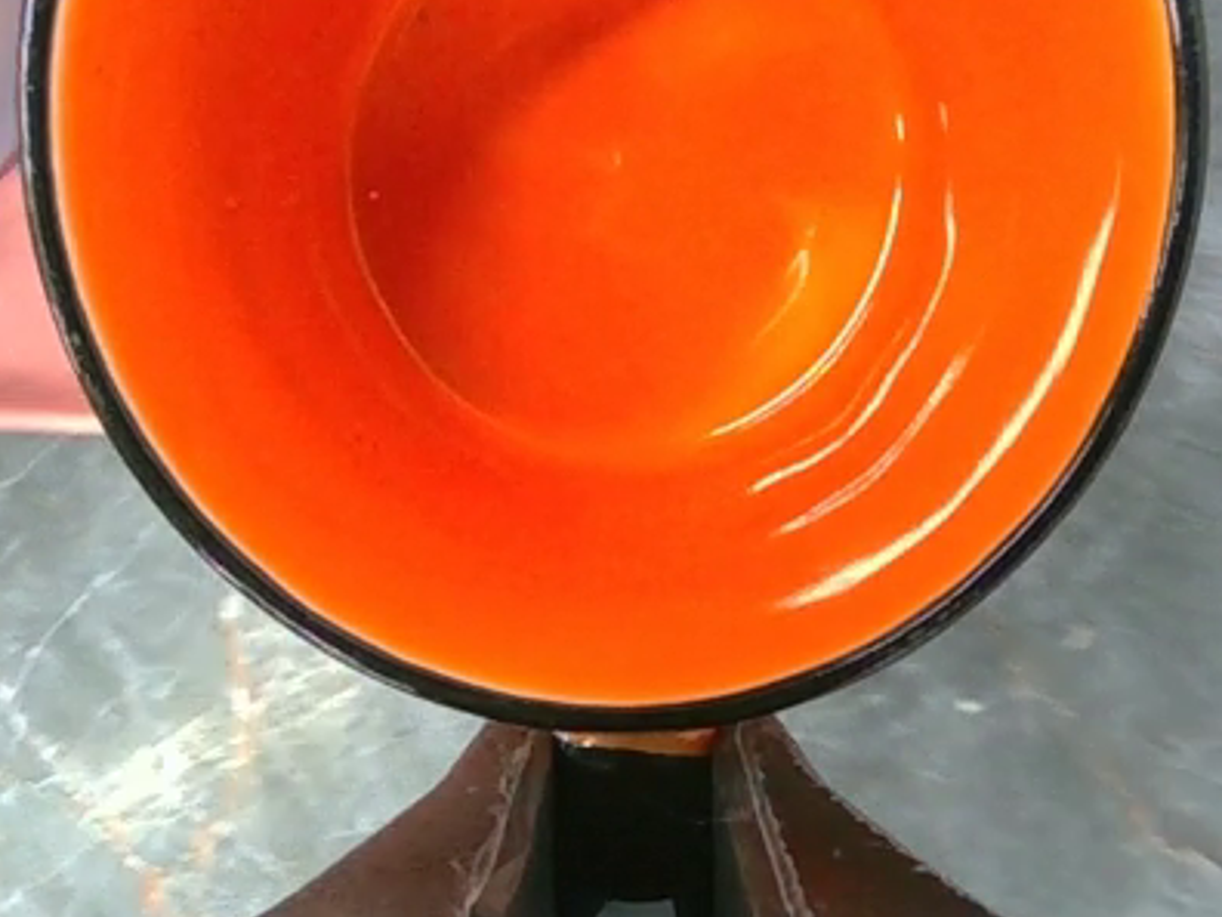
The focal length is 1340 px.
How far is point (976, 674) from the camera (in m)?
0.25
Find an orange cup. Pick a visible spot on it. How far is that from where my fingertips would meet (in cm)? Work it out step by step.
Where the fingertips would meet: at (636, 702), depth ≈ 15.0 cm
Orange cup: at (615, 239), depth ≈ 14.3 cm
Forward = object depth - fingertip depth = 14.3 - 15.0 = -0.7 cm
Right of the fingertips ≈ -0.2 cm
Down from the fingertips ≈ -5.0 cm
Straight-line distance = sqrt(forward^2 + right^2 + down^2) = sqrt((-0.7)^2 + (-0.2)^2 + (-5.0)^2) = 5.1 cm
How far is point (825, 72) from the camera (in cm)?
13.8
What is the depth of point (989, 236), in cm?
12.7
